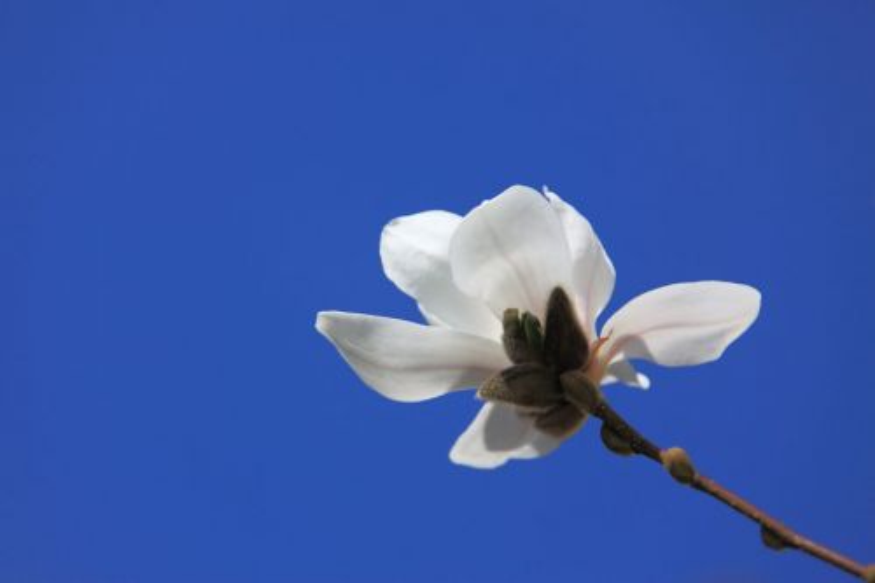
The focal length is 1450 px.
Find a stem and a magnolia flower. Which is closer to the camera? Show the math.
Stem: at (734, 499), depth ≈ 31.0 cm
Magnolia flower: at (506, 316), depth ≈ 35.5 cm
Comparison: 31.0 < 35.5
Closer to the camera: stem
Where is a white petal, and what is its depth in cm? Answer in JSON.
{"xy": [410, 354], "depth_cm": 35.4}
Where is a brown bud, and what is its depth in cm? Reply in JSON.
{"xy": [564, 335], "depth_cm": 35.5}
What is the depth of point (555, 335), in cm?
35.5
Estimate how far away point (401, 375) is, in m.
0.357
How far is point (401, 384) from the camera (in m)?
0.358
